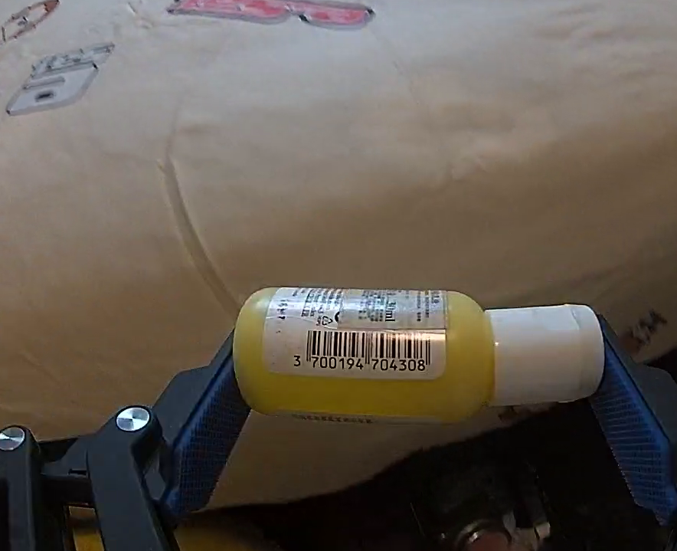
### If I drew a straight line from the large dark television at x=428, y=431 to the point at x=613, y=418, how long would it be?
Not in the image.

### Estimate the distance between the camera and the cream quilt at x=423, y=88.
188 millimetres.

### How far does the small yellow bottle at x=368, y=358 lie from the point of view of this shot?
95 millimetres.

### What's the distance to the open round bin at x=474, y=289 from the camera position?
Not visible.

